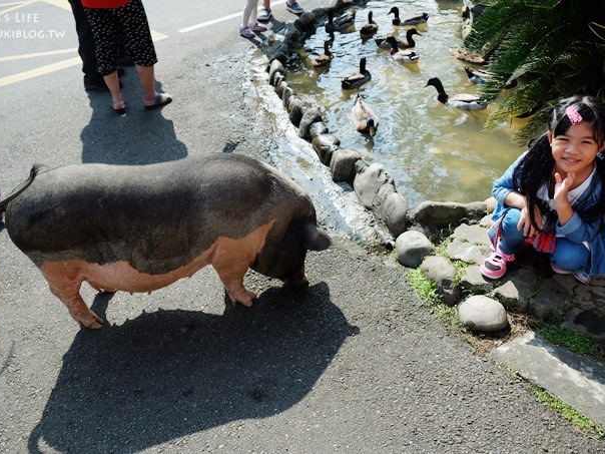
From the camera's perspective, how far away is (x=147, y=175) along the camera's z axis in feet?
11.2

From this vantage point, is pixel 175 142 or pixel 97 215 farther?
pixel 175 142

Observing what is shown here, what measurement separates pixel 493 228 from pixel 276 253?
1661 millimetres

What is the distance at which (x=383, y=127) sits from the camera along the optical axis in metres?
6.41

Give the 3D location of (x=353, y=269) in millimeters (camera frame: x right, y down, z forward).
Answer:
(425, 354, 4259)

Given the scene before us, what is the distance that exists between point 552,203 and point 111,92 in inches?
224

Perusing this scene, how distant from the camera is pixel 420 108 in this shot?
678 centimetres

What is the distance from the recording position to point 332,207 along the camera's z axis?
506 cm

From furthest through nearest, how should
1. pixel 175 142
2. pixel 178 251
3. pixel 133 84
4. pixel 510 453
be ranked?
pixel 133 84 > pixel 175 142 > pixel 178 251 > pixel 510 453

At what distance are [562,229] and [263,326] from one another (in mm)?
2177

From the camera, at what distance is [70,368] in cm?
349

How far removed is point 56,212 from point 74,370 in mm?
1112

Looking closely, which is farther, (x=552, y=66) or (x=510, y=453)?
(x=552, y=66)

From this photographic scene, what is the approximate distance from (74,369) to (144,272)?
831 millimetres

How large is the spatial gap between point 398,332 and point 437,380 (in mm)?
476

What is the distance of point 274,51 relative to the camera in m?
8.32

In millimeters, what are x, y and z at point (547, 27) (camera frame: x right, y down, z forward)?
(2015, -1641, 4185)

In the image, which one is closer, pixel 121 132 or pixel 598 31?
pixel 598 31

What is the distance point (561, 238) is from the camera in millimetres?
3573

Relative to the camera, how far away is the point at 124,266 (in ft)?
11.3

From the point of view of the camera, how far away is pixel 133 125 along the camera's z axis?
6548 mm

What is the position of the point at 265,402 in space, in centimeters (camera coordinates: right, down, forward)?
(-23, 111, 319)

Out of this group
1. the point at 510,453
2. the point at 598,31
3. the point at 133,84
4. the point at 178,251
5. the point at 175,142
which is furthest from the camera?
the point at 133,84
